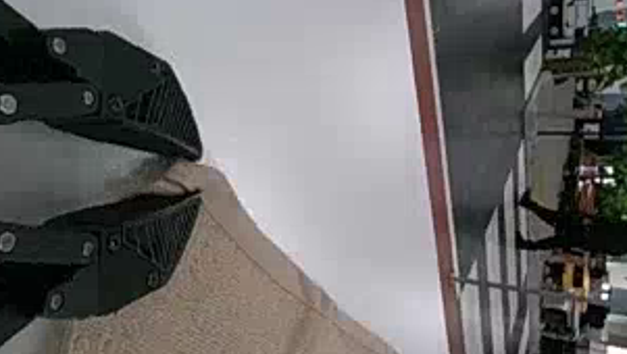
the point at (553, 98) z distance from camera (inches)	308.5
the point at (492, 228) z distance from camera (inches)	182.1
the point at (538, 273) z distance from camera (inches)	291.2
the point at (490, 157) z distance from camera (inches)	175.7
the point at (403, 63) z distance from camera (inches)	16.6
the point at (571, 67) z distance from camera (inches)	291.7
